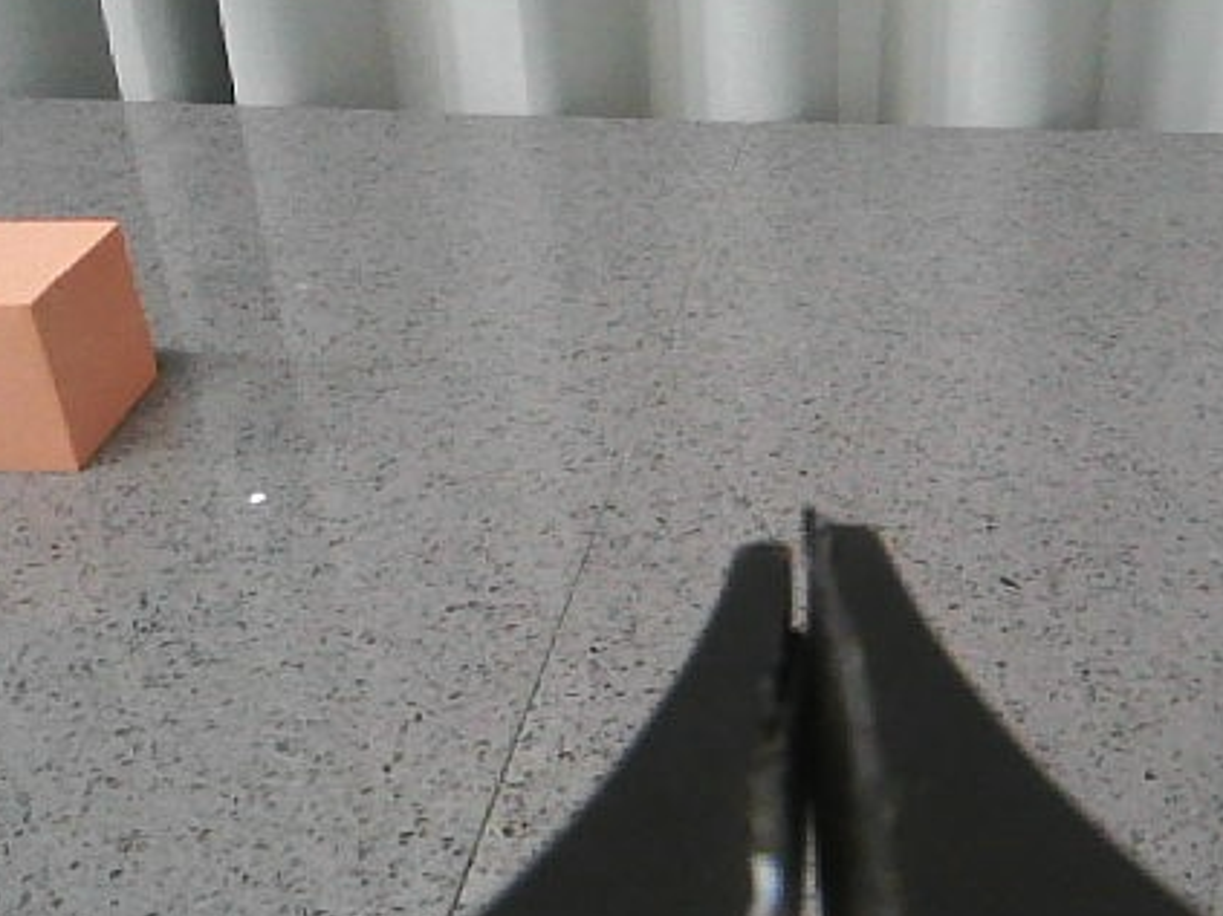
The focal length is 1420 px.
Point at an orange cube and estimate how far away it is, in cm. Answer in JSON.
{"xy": [13, 356], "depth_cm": 44.0}
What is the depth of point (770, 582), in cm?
10.4
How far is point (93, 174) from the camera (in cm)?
67.6
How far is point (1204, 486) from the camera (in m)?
0.446
